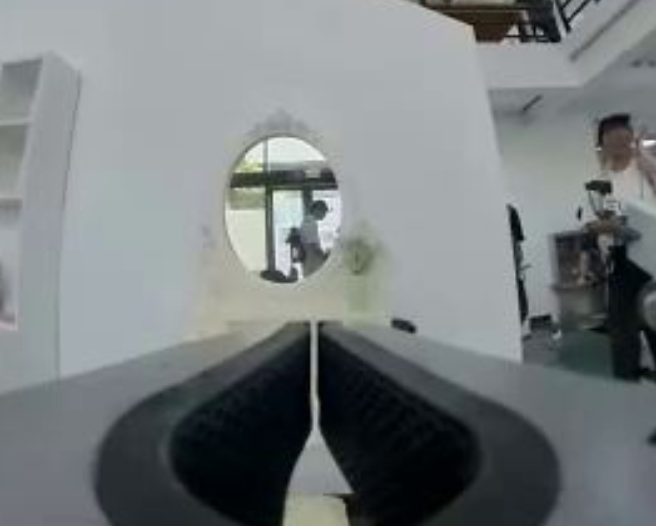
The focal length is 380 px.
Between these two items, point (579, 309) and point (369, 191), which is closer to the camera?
point (369, 191)

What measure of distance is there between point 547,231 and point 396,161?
11.736ft

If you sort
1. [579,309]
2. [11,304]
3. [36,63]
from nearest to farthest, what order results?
[36,63]
[11,304]
[579,309]

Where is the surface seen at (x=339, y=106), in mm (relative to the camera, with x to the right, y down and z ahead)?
(50, -615, 1410)

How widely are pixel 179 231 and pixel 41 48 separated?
4.188ft

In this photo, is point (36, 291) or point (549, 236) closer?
point (36, 291)

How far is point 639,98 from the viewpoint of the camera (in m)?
3.534

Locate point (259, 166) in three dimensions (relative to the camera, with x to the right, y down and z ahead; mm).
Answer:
(-270, -367, 1426)

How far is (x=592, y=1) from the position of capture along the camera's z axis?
105.22 inches

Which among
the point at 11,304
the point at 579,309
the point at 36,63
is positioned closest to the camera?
the point at 36,63

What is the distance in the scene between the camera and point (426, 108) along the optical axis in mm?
1424

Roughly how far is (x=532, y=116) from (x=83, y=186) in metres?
4.709

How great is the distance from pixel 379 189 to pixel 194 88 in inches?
34.80

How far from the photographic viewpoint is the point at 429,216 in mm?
1428

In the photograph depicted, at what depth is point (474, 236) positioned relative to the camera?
1439 mm

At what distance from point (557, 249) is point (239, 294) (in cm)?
403.8

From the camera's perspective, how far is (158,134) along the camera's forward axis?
4.629 feet

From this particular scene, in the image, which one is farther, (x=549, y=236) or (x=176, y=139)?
(x=549, y=236)

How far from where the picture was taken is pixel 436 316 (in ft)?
4.697

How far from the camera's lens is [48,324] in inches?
54.14

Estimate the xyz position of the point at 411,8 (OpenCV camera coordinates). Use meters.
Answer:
(0.407, -1.125, 1.425)

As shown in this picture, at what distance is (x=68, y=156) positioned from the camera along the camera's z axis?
1.420 meters

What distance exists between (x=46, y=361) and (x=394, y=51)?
6.397 ft
